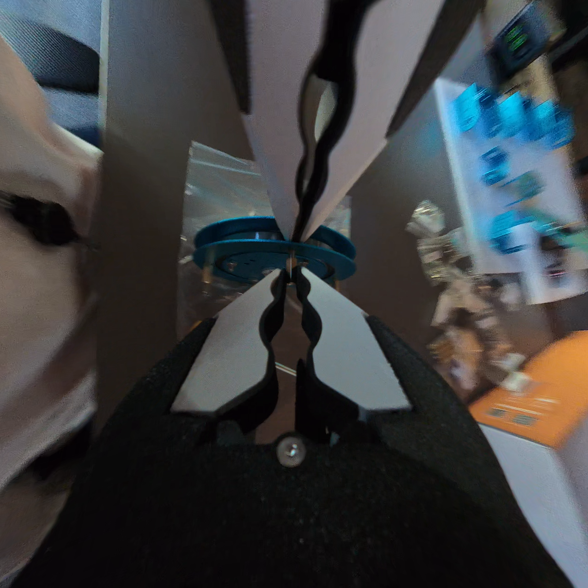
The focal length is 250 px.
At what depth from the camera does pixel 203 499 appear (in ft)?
0.147

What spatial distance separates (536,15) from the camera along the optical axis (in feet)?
1.348

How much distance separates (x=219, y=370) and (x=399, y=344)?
5.9 centimetres

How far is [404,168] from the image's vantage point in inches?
13.26

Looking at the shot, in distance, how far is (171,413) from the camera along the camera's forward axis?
0.063 m

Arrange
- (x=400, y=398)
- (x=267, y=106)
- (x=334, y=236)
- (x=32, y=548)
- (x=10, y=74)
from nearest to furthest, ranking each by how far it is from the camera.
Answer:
(x=400, y=398)
(x=267, y=106)
(x=334, y=236)
(x=10, y=74)
(x=32, y=548)

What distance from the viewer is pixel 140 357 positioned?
20.7 centimetres

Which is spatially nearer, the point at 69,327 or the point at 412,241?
the point at 69,327

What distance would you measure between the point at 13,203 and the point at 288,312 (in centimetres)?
20.9

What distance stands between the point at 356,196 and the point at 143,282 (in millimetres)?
251

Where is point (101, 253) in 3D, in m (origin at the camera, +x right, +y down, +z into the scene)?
(-0.165, -0.035, 0.211)

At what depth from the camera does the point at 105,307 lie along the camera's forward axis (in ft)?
0.672

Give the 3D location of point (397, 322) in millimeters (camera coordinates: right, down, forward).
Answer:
(122, 34, 290)

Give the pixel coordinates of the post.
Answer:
(290, 264)

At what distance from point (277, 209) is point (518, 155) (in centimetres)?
52.7

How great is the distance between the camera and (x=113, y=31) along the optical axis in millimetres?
242

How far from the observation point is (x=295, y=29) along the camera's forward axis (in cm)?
7.7

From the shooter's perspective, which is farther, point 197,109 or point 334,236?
point 197,109
